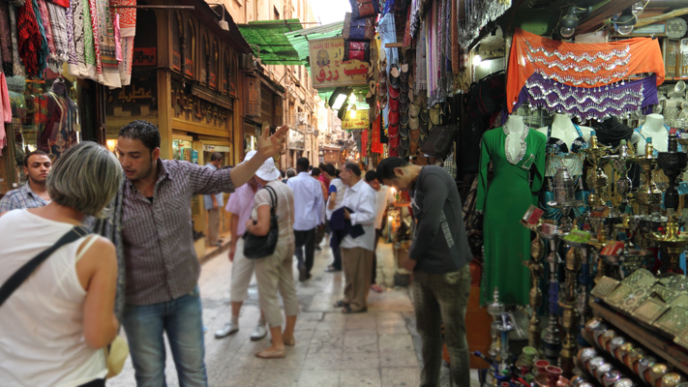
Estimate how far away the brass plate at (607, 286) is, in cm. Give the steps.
Opposite edges: (612, 278), (596, 297)
Actual span ~ 11.9 cm
Span in the image = sqrt((612 - 596)**2 + (297 - 278)**2) = 25 px
Focal length ~ 460 px
Distance from the camera = focal length * actual span / span in the image = 460 * 11.9 / 25 = 219.0 cm
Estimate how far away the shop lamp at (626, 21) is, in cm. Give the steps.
Opposite edges: (625, 9), (625, 35)
Actual span ~ 25.0 cm
Span in the image = 35 - 9 = 26 px
Distance from the camera = focal length * actual span / span in the image = 460 * 25.0 / 26 = 442.3 cm
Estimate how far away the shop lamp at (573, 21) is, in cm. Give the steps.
Opposite edges: (583, 7), (562, 37)
Actual span ~ 30.7 cm
Span in the image = sqrt((583 - 562)**2 + (37 - 7)**2) = 37 px
Distance from the camera = focal length * actual span / span in the image = 460 * 30.7 / 37 = 381.7 cm
